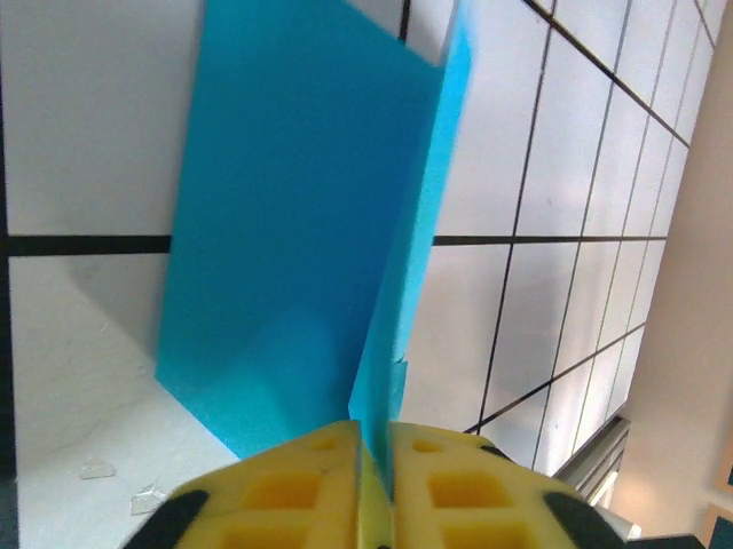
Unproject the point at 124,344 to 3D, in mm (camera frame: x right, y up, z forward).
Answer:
(-52, -15, 97)

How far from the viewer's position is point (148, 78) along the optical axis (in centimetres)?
8.9

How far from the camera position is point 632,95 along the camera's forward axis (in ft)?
1.023

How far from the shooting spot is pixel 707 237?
526 millimetres

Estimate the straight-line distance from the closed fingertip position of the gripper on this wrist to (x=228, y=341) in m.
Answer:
0.040

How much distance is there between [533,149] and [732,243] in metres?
0.449

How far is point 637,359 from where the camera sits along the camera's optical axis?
59.0cm

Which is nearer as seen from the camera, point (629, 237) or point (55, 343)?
point (55, 343)

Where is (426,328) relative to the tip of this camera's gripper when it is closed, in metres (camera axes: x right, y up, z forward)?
(0.024, 0.013, 0.089)

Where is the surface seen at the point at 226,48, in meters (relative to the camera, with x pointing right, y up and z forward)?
(-0.029, 0.048, 0.095)

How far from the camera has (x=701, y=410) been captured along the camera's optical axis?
549 mm

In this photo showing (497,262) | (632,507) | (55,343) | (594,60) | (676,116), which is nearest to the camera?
(55,343)

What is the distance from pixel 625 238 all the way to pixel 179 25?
0.388 meters

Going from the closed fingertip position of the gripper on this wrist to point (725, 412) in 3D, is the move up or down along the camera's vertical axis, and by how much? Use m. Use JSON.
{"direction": "down", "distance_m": 0.127}

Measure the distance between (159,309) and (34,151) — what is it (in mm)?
39

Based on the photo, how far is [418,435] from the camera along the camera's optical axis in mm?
82

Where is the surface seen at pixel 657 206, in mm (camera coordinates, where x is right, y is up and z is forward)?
(291, 70, 445)

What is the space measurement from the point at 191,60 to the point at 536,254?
0.204 meters

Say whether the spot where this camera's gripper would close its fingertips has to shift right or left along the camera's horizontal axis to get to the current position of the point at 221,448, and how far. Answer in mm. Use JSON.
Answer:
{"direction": "left", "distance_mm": 40}

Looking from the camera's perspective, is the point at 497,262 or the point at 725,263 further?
the point at 725,263

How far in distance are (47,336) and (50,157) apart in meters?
0.034

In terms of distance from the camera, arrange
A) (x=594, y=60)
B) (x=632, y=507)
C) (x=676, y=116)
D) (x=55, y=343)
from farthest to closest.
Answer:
(x=632, y=507) > (x=676, y=116) > (x=594, y=60) > (x=55, y=343)

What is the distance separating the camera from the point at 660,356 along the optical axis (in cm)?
57.2

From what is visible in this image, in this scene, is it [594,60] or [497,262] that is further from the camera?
[594,60]

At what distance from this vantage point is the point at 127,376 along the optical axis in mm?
99

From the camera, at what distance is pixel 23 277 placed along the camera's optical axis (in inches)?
3.20
